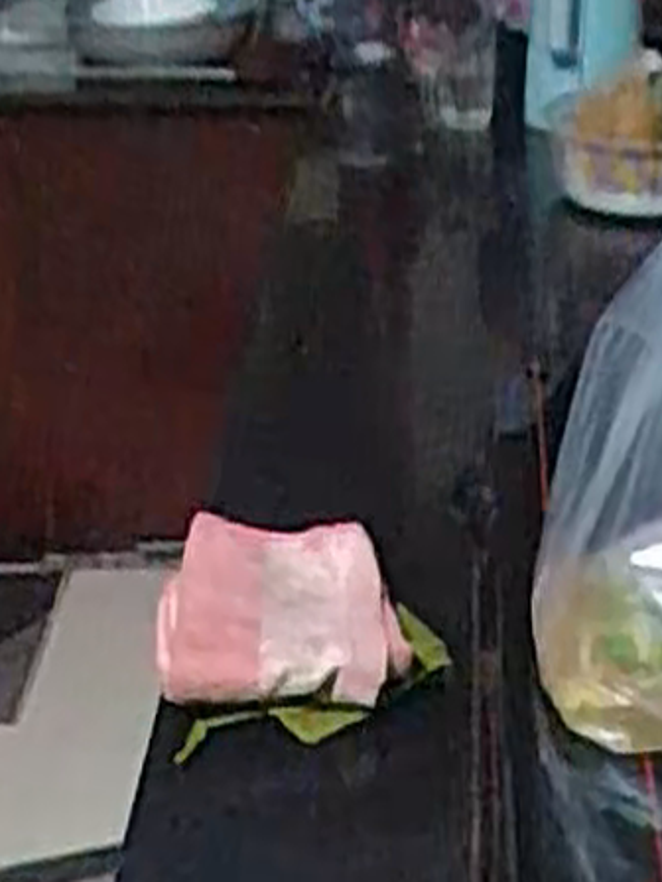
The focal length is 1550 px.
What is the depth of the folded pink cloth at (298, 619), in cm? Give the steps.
Opposite edges: (156, 645), (410, 645)
Actual size ≈ 15.4 cm
Size in pixels = 410 − 156 = 254 px
Depth = focal length × actual size / size in pixels = 1550 × 15.4 / 254 = 94.0 cm
